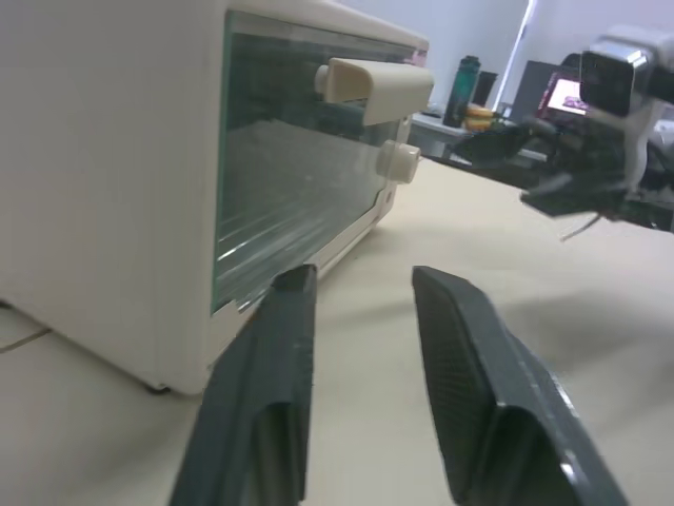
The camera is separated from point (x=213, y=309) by 17.3 cm.
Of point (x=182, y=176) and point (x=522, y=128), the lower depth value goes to point (x=182, y=176).
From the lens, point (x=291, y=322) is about 7.1 cm away.
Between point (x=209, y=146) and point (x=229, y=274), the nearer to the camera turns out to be point (x=209, y=146).
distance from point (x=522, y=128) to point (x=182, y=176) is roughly 25.8 cm
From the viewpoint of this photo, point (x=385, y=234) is 42.0 cm away.
